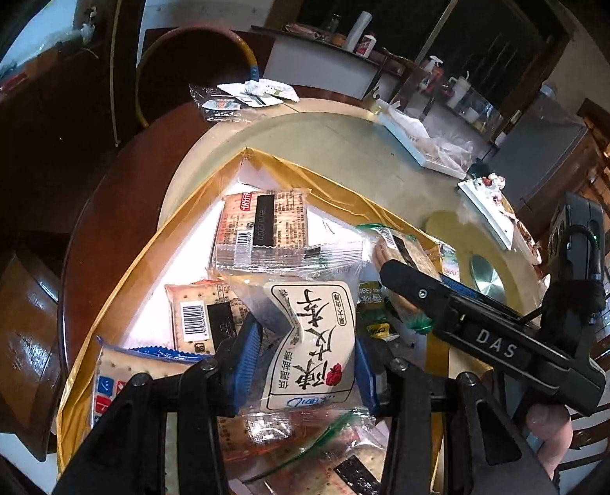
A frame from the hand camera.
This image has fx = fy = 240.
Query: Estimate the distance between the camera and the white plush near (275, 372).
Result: I can't find the white plush in this picture.
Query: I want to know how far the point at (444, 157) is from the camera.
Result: About 49 centimetres.
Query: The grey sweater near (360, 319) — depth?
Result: I don't see the grey sweater anywhere in the frame.
